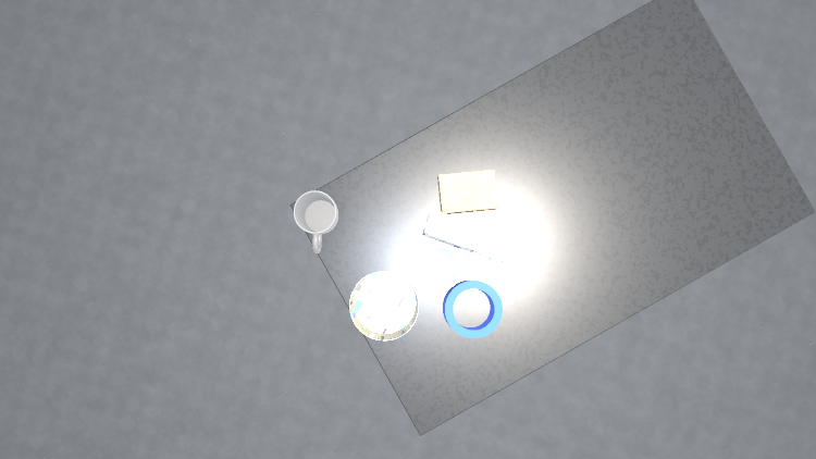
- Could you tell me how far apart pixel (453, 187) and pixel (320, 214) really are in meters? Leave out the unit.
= 0.26
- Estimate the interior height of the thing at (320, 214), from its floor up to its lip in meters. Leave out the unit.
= 0.09
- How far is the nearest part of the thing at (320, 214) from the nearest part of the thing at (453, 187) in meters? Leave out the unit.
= 0.19
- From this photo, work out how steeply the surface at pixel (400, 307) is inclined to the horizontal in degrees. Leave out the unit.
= 0
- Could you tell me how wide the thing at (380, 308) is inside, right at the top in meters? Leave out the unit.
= 0.12
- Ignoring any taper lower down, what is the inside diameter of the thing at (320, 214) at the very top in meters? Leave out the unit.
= 0.07
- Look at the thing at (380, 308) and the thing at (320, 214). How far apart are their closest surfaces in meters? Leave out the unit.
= 0.09
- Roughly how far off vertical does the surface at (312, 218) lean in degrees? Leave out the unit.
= 89
